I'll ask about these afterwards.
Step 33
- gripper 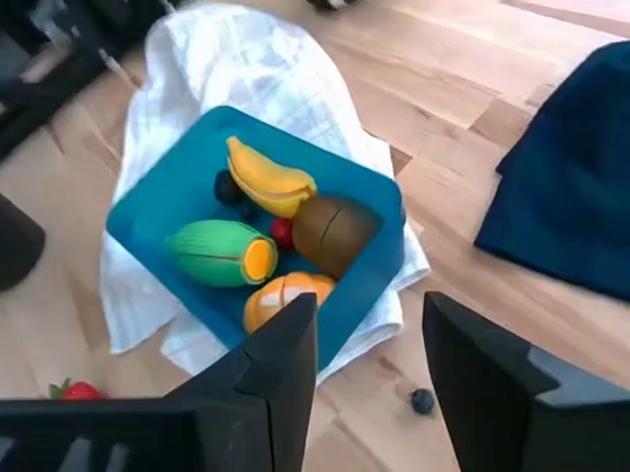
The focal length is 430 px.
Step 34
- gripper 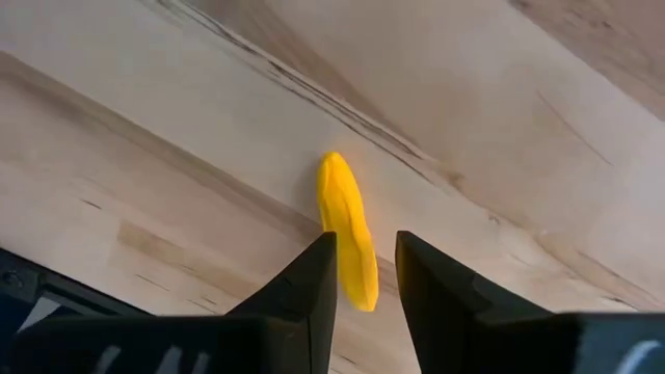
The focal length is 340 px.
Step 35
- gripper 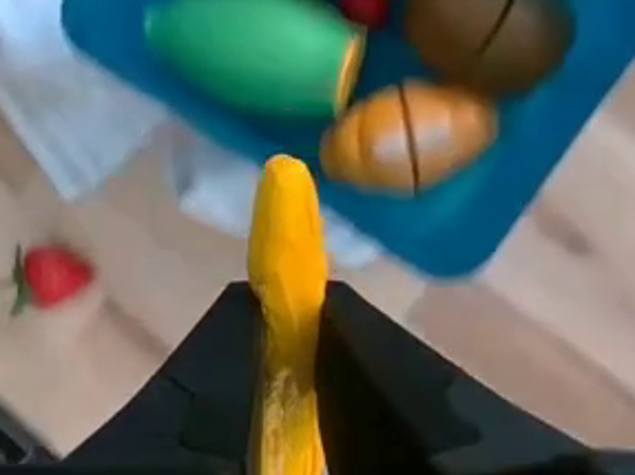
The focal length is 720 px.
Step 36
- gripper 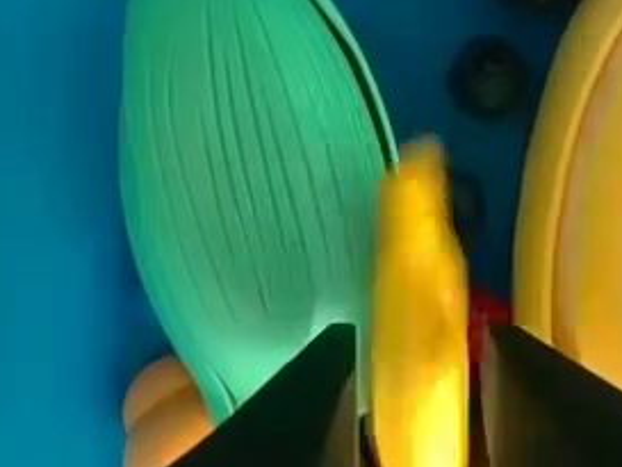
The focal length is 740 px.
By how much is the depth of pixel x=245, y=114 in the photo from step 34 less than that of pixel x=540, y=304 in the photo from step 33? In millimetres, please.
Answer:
152 mm.
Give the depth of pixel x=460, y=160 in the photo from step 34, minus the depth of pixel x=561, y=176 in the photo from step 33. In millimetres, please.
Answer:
-177 mm.
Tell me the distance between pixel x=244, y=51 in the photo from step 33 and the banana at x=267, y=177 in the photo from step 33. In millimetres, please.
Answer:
196 mm.
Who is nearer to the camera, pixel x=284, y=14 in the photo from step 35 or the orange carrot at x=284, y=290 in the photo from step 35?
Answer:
The orange carrot at x=284, y=290 in the photo from step 35.
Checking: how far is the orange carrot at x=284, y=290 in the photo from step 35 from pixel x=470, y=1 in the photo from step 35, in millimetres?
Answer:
205 mm.
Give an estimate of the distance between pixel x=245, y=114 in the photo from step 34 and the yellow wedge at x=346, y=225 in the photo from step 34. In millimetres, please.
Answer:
49 mm.
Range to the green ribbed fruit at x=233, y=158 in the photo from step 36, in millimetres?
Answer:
115 mm.
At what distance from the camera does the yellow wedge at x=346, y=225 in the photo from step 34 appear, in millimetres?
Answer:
117 mm.
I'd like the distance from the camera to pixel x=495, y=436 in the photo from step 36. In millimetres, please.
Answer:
95 mm.
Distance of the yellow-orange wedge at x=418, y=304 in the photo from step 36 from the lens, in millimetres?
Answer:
103 mm.
